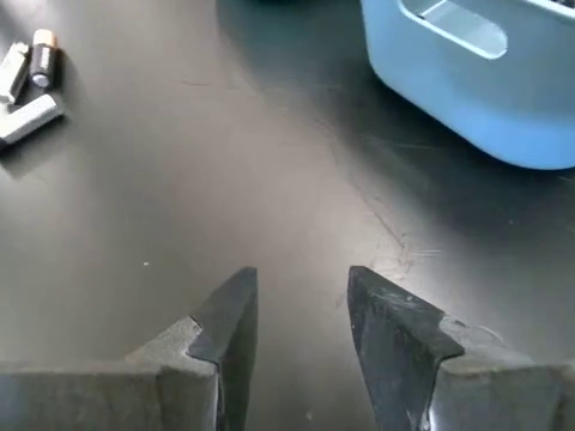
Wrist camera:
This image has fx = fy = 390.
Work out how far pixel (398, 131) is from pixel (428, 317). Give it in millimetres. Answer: Roughly 141 millimetres.
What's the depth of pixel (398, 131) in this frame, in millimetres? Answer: The depth is 198 millimetres.
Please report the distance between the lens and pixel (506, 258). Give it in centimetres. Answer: 16.2 centimetres.
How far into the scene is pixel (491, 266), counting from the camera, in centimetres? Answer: The camera is 16.1 centimetres from pixel (491, 266).
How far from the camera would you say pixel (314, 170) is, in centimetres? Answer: About 19.2 centimetres from the camera.
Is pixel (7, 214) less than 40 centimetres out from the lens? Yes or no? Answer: Yes
